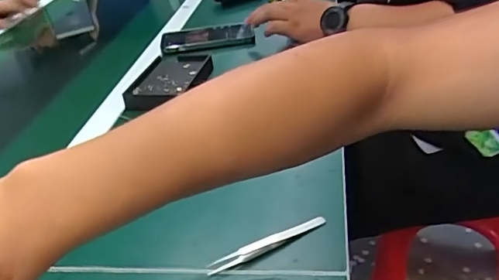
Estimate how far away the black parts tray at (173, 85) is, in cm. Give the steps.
Opposite edges: (124, 100), (211, 56)
Physical size across the line of sight: about 14.9 cm
Apparent size = sqrt((211 - 124)^2 + (100 - 56)^2) = 97 px
Focal length: about 490 px
Distance = focal length * physical size / apparent size = 490 * 14.9 / 97 = 75.3 cm
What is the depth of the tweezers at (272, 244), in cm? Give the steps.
Opposite edges: (207, 273), (325, 219)
Physical size across the line of sight: about 11.2 cm
Apparent size = sqrt((325 - 207)^2 + (273 - 219)^2) = 130 px
Distance = focal length * physical size / apparent size = 490 * 11.2 / 130 = 42.2 cm
